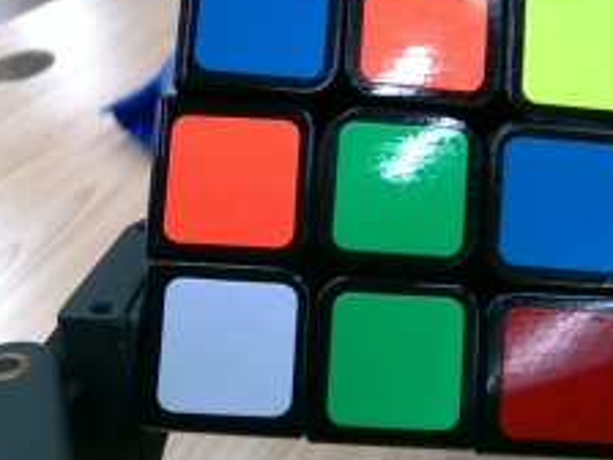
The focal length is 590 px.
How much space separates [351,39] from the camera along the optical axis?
0.251 feet

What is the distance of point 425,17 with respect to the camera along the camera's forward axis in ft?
0.252

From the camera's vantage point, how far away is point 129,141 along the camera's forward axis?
0.340 m

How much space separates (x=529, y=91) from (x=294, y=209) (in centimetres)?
3.4

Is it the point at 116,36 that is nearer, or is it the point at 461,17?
the point at 461,17

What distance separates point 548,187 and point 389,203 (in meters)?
0.021

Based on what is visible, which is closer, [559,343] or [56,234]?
[559,343]

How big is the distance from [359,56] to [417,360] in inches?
1.54

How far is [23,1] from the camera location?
1694 millimetres

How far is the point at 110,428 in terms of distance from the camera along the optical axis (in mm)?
76

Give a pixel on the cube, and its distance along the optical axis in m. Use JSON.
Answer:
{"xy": [400, 190], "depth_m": 0.076}

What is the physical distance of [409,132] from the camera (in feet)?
0.249

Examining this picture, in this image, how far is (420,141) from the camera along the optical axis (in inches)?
2.99

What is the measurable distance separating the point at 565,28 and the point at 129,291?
0.067 meters

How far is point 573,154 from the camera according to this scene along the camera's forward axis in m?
0.077

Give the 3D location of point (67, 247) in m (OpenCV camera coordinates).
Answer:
(-0.111, 0.008, 0.272)

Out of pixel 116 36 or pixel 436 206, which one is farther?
pixel 116 36

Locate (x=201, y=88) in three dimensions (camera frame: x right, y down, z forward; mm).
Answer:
(-13, -18, 76)
